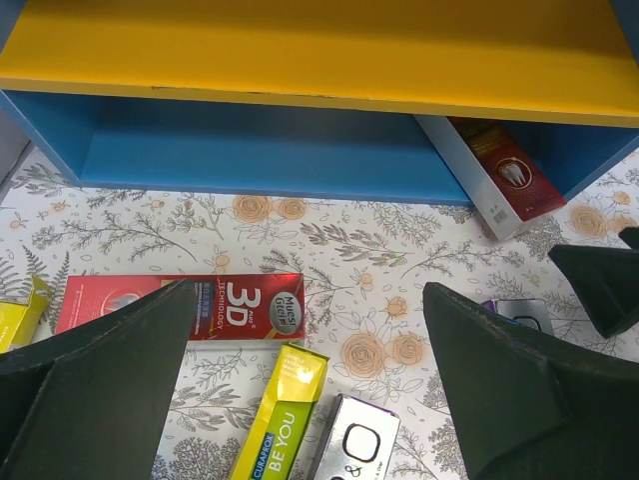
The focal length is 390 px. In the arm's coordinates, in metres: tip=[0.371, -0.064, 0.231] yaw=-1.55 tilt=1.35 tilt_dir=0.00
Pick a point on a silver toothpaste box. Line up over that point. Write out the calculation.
Silver toothpaste box: at (355, 444)
Where the gripper would land: (289, 368)
Error right in the picture ≈ 0.049 m
Error up in the picture ≈ -0.053 m
Picture right, in the arm's axes = (cos(yaw), sin(yaw)) = (cos(-1.55), sin(-1.55)) = (0.021, -1.000)
Picture up, in the arm's axes = (-sin(yaw), cos(yaw)) = (1.000, 0.021)
Move = error right · picture right + error up · picture up = 0.049 · (0.021, -1.000) + (-0.053) · (1.000, 0.021) = (-0.052, -0.050) m
Goal = tip + move = (0.371, -0.064) + (-0.052, -0.050) = (0.319, -0.114) m
Length of the move = √((-0.052)² + (-0.050)²) = 0.072 m
Lined up before the move (within 0.02 m)? 0.072 ≥ 0.02, so no
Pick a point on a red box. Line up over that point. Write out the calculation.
Red box: at (238, 305)
Where the gripper would land: (289, 368)
Error right in the picture ≈ -0.044 m
Error up in the picture ≈ 0.047 m
Picture right, in the arm's axes = (cos(yaw), sin(yaw)) = (cos(-1.55), sin(-1.55)) = (0.021, -1.000)
Picture up, in the arm's axes = (-sin(yaw), cos(yaw)) = (1.000, 0.021)
Move = error right · picture right + error up · picture up = -0.044 · (0.021, -1.000) + 0.047 · (1.000, 0.021) = (0.046, 0.045) m
Goal = tip + move = (0.371, -0.064) + (0.046, 0.045) = (0.417, -0.019) m
Length of the move = √(0.046² + 0.045²) = 0.064 m
Lined up before the move (within 0.02 m)? 0.064 ≥ 0.02, so no
